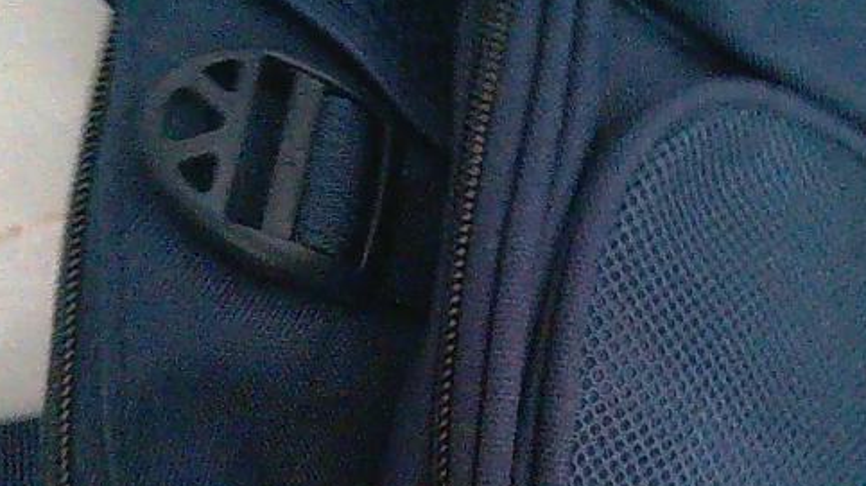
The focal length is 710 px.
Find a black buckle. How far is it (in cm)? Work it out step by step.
Pixel: (233, 115)
Edges: (237, 256), (297, 62)
Apparent size = sqrt((297 - 237)**2 + (256 - 62)**2) = 203 px
True size ~ 3.6 cm
Depth = focal length * true size / apparent size = 710 * 3.6 / 203 = 12.6 cm
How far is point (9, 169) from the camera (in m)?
0.138
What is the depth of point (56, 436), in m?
0.104
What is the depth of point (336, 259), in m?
0.121
